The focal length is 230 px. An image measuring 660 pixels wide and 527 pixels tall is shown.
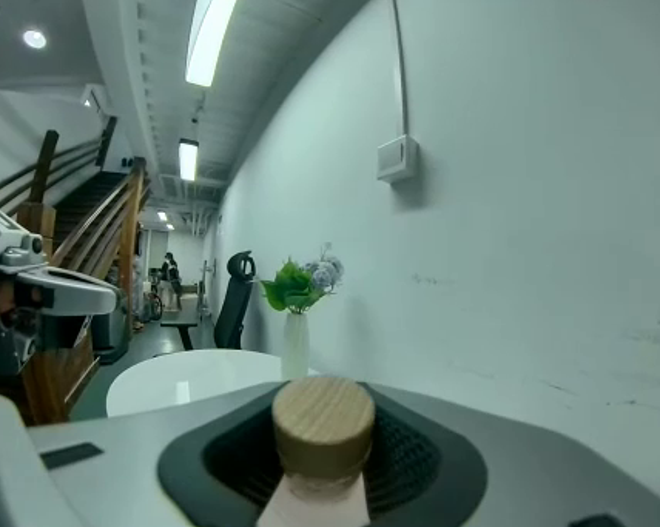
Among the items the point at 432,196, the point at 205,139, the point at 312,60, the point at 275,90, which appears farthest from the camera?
the point at 205,139

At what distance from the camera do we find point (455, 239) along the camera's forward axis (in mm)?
399

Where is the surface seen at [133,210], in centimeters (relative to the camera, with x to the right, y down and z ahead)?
(-255.1, -72.2, 248.4)

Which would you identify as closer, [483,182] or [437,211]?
[483,182]

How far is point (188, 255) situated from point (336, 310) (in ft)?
13.956

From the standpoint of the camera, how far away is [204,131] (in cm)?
245.4

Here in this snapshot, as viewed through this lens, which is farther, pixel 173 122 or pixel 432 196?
pixel 173 122

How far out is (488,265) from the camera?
0.344 metres

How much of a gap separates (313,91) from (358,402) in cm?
127.5

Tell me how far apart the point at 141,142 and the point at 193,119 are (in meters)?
0.742

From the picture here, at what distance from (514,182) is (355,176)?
1.457 feet

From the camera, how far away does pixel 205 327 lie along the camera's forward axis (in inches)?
145.67

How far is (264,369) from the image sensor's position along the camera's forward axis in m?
0.689

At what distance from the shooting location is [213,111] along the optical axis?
82.07 inches

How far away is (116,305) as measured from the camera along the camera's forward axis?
6.369ft

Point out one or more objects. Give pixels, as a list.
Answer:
- small pale bottle [312, 516]

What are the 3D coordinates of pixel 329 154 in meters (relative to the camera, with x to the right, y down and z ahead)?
(-0.003, -0.397, 0.810)

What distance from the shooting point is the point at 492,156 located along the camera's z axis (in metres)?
0.339
